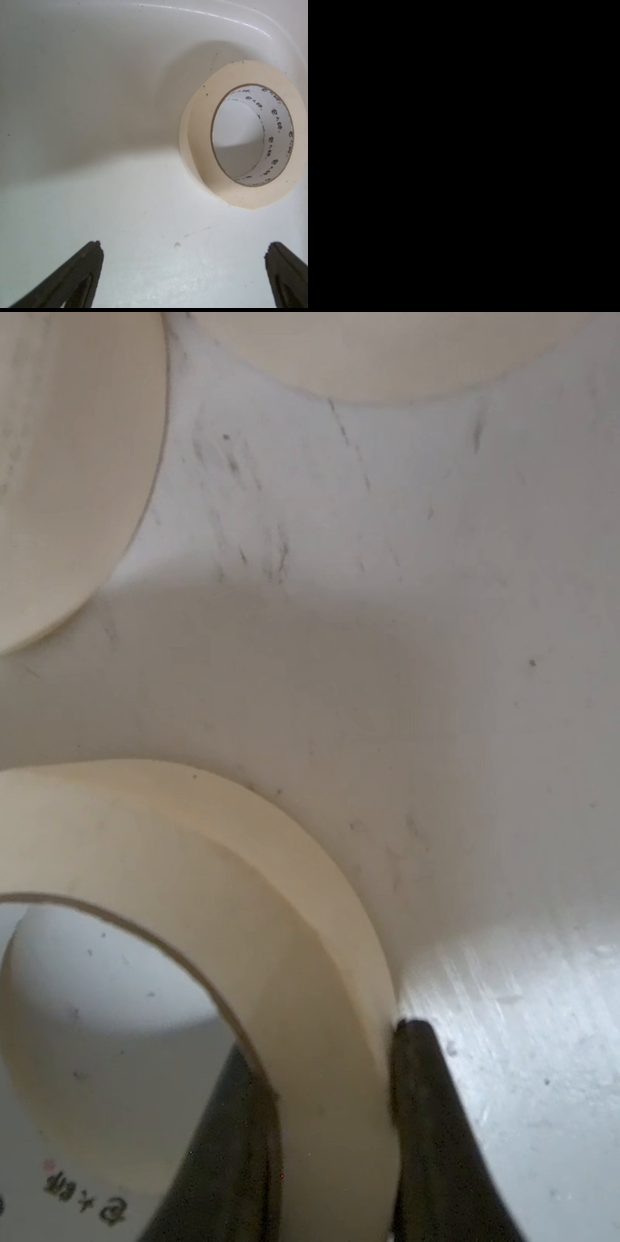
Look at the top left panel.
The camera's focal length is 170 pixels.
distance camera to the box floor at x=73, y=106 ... 0.16 m
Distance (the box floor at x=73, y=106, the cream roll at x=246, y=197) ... 0.16 m
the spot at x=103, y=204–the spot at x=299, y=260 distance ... 0.14 m
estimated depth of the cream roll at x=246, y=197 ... 0.13 m
